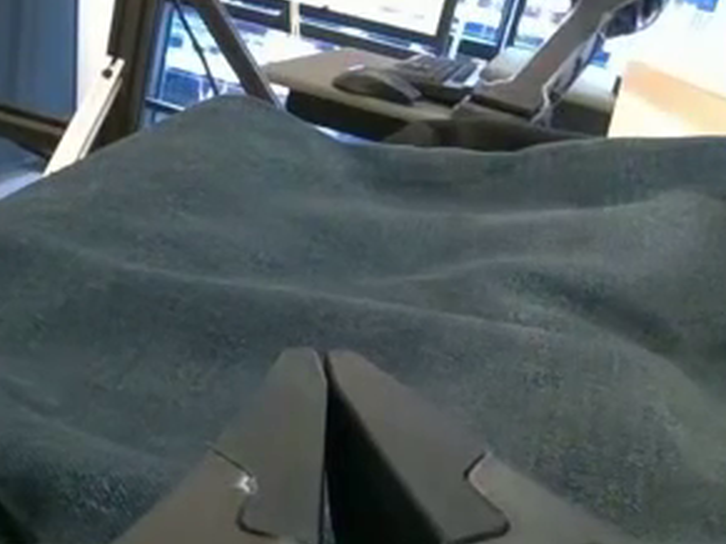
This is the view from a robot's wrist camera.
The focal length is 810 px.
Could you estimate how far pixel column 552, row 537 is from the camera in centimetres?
6.3 centimeters.
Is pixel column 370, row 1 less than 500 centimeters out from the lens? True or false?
True.
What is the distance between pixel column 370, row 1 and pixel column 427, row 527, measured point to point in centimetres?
355.4 centimeters.
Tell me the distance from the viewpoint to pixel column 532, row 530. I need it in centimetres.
6.4 centimeters.
